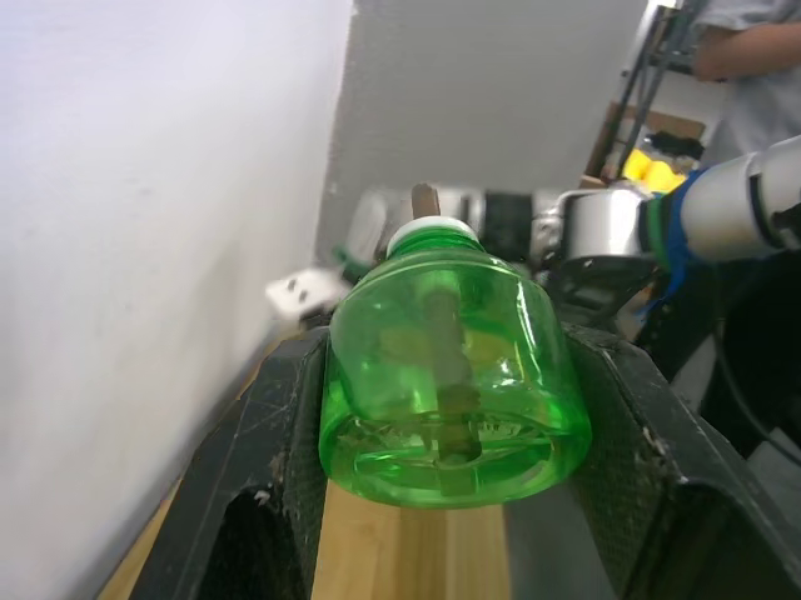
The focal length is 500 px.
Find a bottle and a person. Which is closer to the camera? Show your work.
Bottle: at (438, 375), depth ≈ 7.3 cm
Person: at (751, 64), depth ≈ 89.7 cm
Comparison: 7.3 < 89.7
Closer to the camera: bottle
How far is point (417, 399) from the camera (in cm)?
7.1
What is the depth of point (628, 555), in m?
0.07
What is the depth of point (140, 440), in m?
0.37
